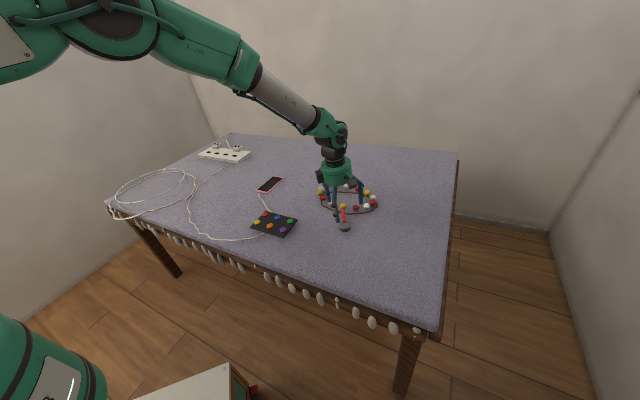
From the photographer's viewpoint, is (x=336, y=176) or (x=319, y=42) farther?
(x=319, y=42)

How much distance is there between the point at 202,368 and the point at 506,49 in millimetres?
2262

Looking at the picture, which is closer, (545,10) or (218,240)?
(218,240)

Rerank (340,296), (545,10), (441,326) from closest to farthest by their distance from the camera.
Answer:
(441,326) < (340,296) < (545,10)

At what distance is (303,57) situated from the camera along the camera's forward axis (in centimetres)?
167.4

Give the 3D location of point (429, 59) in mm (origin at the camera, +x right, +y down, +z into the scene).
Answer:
(631, -809, 1355)

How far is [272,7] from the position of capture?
1.57 metres

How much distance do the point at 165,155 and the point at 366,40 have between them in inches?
77.72

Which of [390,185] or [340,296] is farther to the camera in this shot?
[390,185]

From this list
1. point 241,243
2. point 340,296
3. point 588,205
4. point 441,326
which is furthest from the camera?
point 588,205

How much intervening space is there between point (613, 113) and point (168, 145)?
10.014ft

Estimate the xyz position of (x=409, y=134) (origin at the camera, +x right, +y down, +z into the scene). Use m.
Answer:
(0.629, -0.460, 1.653)

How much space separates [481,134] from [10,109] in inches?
111.15

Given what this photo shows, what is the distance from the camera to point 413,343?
0.72 m

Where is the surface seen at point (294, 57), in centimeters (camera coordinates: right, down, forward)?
(-18.5, -103.1, 170.3)

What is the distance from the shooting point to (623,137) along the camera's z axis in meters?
1.11

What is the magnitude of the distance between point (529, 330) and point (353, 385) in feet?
3.03

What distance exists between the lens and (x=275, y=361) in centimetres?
121.2

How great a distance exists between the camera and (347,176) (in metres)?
0.74

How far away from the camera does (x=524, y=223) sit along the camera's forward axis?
1653 millimetres

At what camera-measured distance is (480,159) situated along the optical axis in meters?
1.54

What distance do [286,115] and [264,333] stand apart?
125.0 centimetres

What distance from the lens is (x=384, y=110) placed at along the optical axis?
64.35 inches
